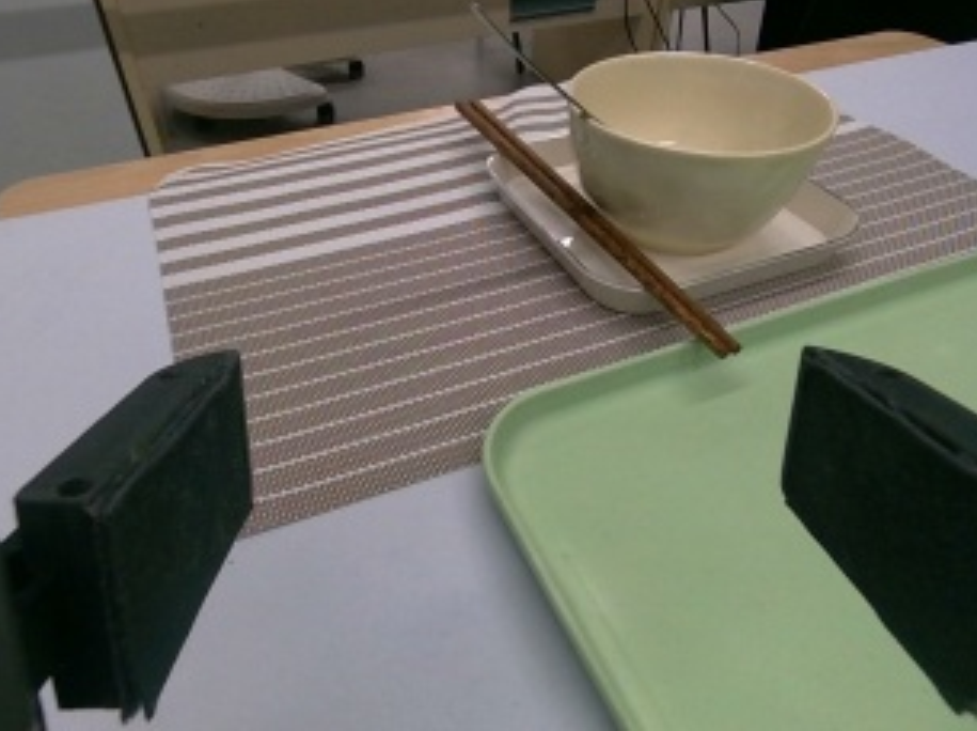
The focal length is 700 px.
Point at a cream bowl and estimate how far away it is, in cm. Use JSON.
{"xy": [747, 123], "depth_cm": 35.6}
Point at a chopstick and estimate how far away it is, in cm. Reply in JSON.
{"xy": [603, 232], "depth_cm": 31.3}
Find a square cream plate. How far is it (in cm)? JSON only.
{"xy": [796, 242], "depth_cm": 34.3}
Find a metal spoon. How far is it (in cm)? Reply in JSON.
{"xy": [475, 4], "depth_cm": 142.9}
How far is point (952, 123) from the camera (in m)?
0.46
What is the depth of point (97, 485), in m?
0.06
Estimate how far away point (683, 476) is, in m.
0.24
